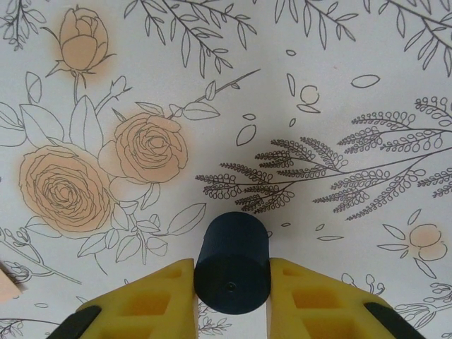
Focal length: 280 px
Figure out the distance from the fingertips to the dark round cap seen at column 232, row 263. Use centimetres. 1.4 centimetres
